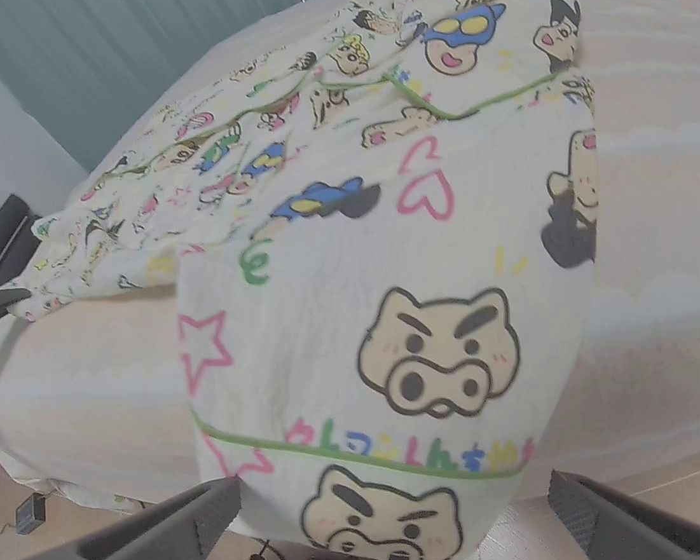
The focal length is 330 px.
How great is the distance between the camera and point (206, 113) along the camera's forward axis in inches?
12.95

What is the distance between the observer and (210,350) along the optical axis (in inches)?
4.06

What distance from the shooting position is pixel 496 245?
9.8cm

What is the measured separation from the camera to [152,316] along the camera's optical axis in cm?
15.5

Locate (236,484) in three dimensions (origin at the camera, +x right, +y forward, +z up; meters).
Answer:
(-0.037, 0.089, -0.063)

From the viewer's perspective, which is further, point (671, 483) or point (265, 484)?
point (671, 483)

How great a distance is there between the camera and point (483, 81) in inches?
5.96

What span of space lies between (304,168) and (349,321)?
101 mm

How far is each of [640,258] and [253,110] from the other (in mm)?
293

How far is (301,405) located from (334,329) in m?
0.025

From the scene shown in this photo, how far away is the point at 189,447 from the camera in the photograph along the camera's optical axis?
0.136 m

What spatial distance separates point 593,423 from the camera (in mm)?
92

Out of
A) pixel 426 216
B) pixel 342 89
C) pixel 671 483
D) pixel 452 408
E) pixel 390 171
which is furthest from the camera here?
pixel 671 483

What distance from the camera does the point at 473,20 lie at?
14.8 centimetres

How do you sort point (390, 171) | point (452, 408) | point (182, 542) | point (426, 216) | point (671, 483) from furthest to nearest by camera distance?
1. point (671, 483)
2. point (390, 171)
3. point (426, 216)
4. point (452, 408)
5. point (182, 542)

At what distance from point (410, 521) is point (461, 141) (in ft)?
0.489

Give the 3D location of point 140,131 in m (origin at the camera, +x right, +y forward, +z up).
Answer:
(-0.424, 0.589, 0.304)

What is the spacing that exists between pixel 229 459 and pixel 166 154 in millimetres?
306

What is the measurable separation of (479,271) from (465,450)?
54 mm

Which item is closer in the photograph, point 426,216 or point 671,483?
point 426,216

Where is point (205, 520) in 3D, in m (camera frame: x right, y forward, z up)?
(-0.039, 0.068, -0.060)

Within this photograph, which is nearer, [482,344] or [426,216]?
[482,344]

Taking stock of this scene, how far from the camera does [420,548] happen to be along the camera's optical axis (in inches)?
3.17
